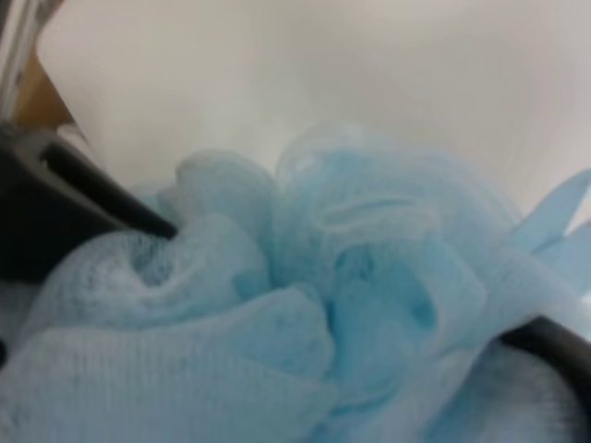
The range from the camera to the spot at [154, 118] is 51.6 cm.
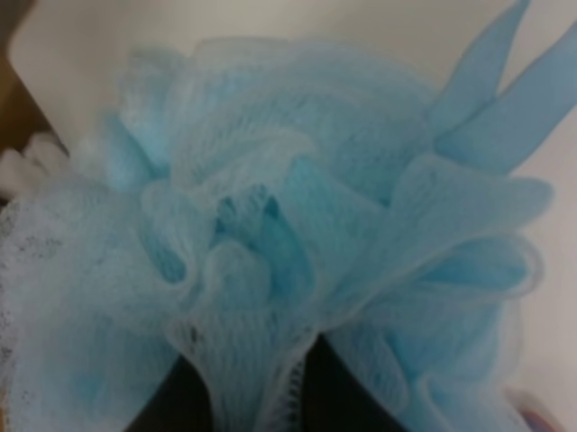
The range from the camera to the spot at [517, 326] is 34.9 cm.
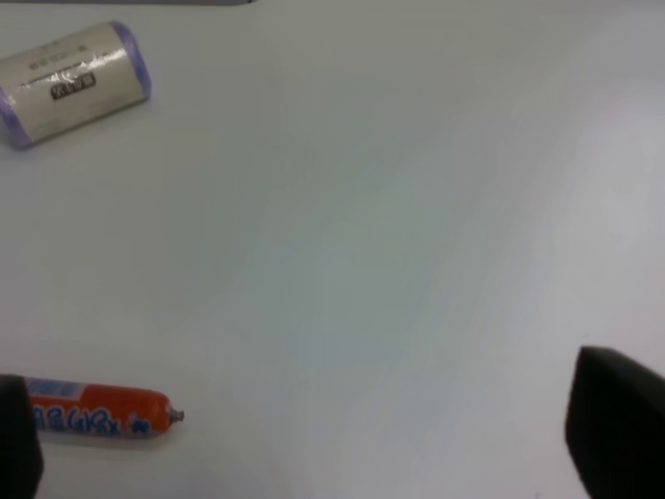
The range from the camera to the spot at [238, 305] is 41.8 cm.
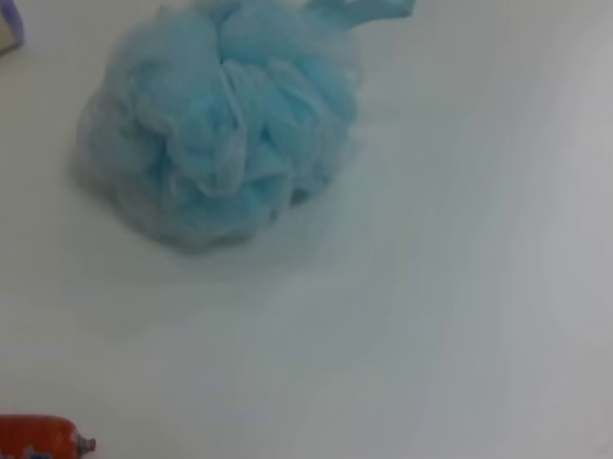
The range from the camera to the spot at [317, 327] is 40.2 cm.
